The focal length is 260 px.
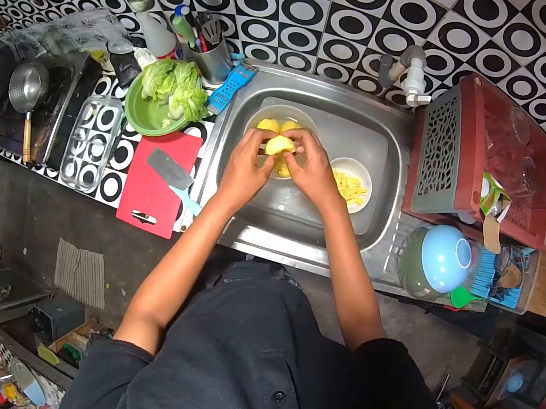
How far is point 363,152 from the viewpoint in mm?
623

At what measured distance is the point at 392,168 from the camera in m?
0.666

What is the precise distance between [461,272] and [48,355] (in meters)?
1.746

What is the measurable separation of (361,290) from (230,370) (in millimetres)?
276

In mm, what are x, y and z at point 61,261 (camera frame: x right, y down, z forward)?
(-1556, 422, 1384)

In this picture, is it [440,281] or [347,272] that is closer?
[347,272]

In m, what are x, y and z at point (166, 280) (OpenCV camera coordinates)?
(-0.153, 0.111, 0.339)

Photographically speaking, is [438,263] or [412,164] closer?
[438,263]

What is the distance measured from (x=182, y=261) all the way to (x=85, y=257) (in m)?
1.578

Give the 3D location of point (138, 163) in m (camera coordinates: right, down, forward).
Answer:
(-0.368, -0.114, 0.630)

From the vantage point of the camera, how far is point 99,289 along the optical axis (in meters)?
1.387

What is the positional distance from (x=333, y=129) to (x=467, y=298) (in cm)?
68.6

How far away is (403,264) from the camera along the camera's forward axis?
60.9 cm

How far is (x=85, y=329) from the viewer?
1.173 meters

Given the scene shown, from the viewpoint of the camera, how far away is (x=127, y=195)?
62.9cm

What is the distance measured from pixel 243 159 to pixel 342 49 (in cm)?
37.6

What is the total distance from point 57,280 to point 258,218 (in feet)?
5.883

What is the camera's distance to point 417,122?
2.081 ft

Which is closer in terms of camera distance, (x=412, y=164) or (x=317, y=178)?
(x=317, y=178)

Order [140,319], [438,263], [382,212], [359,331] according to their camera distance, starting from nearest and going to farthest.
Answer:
[140,319] < [359,331] < [438,263] < [382,212]

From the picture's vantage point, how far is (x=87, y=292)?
1.362 metres

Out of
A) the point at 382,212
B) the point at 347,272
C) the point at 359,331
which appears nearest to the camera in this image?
the point at 359,331

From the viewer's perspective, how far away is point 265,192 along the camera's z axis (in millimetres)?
611
